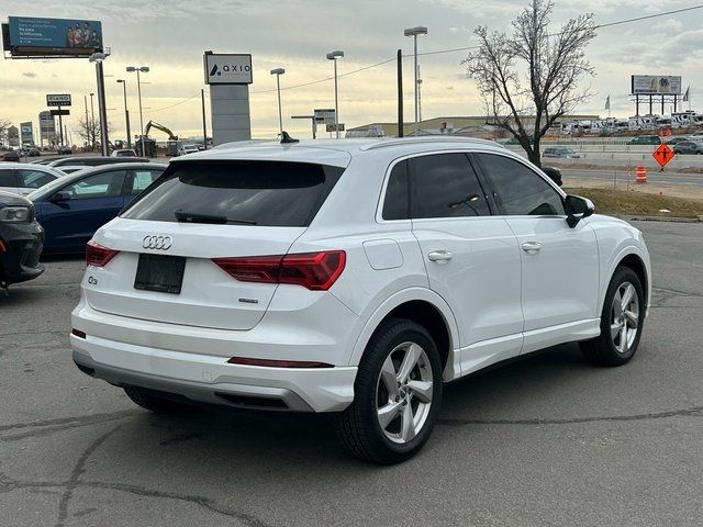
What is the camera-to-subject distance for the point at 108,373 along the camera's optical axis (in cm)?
403

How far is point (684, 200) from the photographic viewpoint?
80.0ft

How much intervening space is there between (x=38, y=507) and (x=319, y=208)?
2.00m

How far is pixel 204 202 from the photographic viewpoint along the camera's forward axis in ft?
13.5

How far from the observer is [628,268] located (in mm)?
6238

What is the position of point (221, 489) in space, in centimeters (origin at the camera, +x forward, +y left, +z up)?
(386, 66, -115)

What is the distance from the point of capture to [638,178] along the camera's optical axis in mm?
35906

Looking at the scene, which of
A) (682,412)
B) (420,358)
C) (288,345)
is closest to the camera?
(288,345)

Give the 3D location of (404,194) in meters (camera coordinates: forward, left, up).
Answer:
(4.36, -0.31, 0.39)

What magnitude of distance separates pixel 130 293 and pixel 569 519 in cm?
246

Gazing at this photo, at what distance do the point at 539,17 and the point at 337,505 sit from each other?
71.8ft

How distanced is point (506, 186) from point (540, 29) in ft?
64.1

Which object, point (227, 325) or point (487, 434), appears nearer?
point (227, 325)

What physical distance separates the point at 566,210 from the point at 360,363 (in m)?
2.45

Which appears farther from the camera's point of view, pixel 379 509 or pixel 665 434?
pixel 665 434

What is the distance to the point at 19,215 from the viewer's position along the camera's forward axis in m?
8.35

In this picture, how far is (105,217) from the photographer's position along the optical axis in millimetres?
11891

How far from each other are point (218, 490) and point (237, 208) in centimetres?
145

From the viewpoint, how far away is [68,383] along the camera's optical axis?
570cm

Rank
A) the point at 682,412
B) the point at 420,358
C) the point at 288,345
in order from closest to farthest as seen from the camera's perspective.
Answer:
the point at 288,345, the point at 420,358, the point at 682,412

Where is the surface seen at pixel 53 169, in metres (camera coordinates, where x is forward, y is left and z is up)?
(14.82, 5.83, 1.84)

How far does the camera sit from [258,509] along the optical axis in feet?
11.9

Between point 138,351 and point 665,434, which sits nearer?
point 138,351
